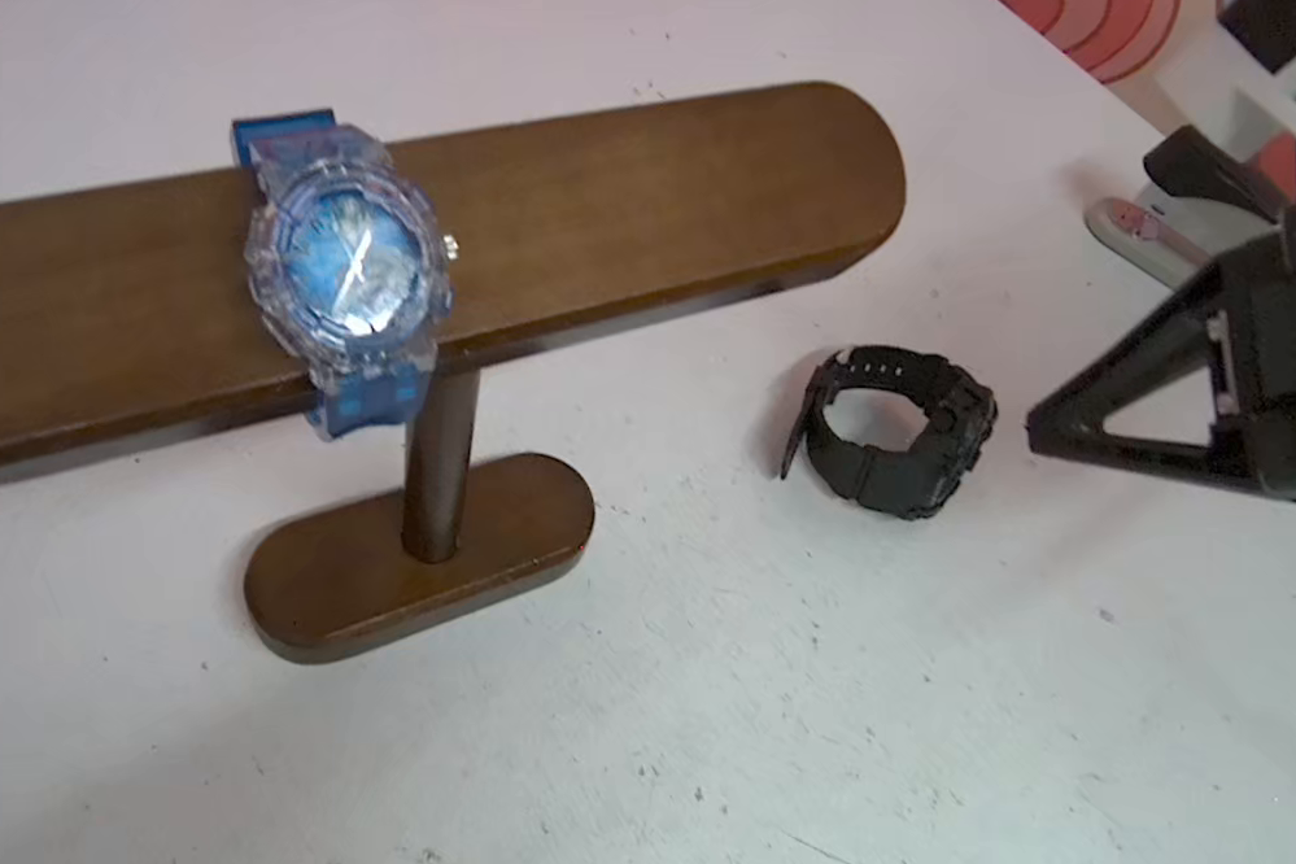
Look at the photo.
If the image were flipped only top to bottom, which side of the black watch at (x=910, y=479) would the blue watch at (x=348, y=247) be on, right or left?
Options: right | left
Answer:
left
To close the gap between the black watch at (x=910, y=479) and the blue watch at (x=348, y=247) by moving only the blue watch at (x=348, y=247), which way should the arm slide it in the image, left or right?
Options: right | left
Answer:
right
